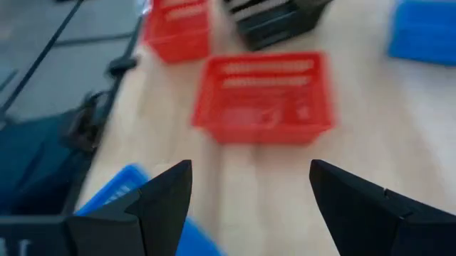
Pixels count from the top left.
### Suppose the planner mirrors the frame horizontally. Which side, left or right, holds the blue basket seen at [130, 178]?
right

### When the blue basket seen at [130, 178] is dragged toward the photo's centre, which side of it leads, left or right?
right

